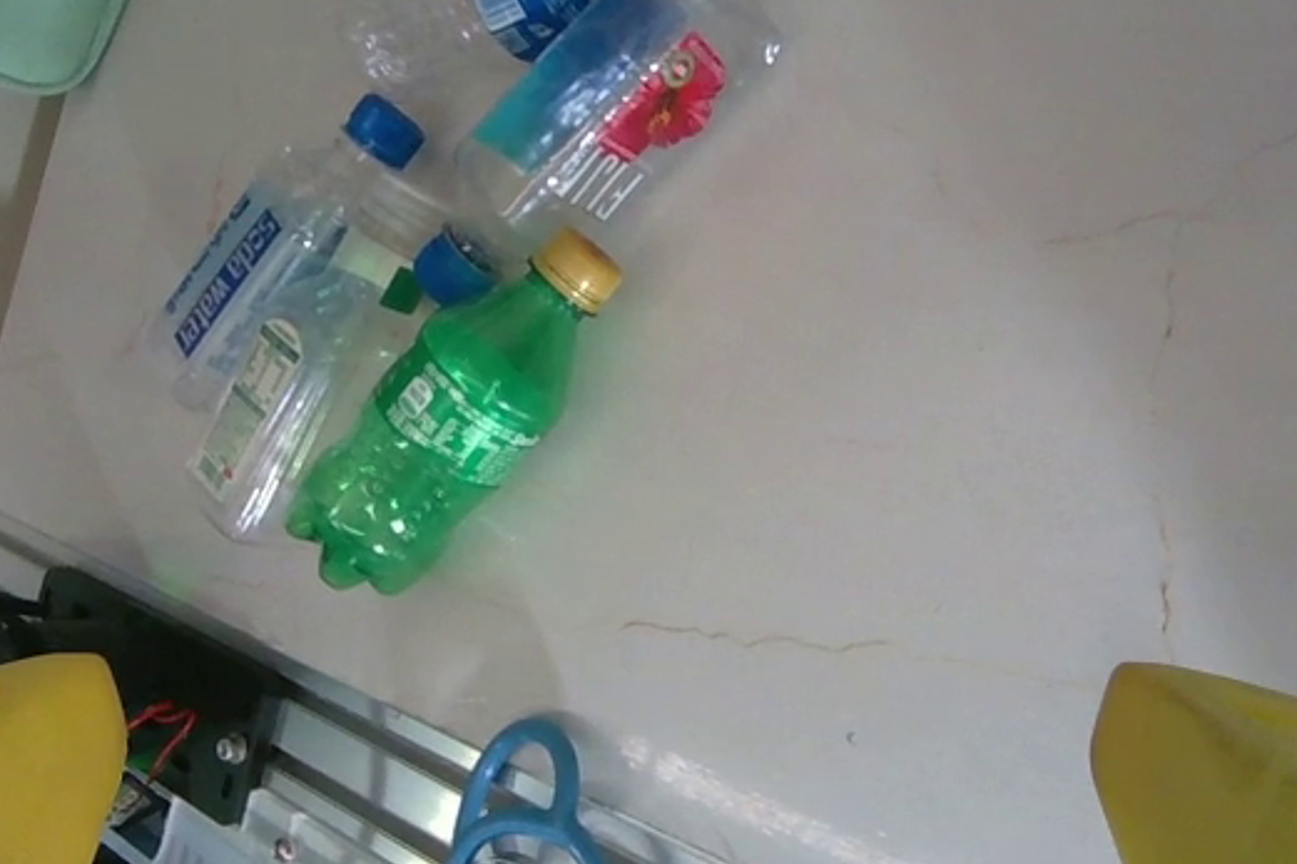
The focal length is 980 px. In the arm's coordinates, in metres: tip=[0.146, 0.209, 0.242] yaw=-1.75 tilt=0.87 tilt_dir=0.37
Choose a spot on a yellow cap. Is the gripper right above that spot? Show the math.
Yellow cap: at (578, 270)
Spot straight below the gripper: (1022, 639)
Error right in the image ≈ -0.127 m
Error up in the image ≈ 0.121 m
Image right, in the arm's axes = (cos(yaw), sin(yaw)) = (cos(-1.75), sin(-1.75)) = (-0.178, -0.984)
Image up, in the arm's axes = (-sin(yaw), cos(yaw)) = (0.984, -0.178)
Move = error right * image right + error up * image up = -0.127 * (-0.178, -0.984) + 0.121 * (0.984, -0.178) = (0.142, 0.103) m
New position = tip + move = (0.146, 0.209) + (0.142, 0.103) = (0.288, 0.312) m
Distance to move = sqrt(0.142^2 + 0.103^2) = 0.175 m
Lined up (within 0.02 m)? 0.175 >= 0.02, so no
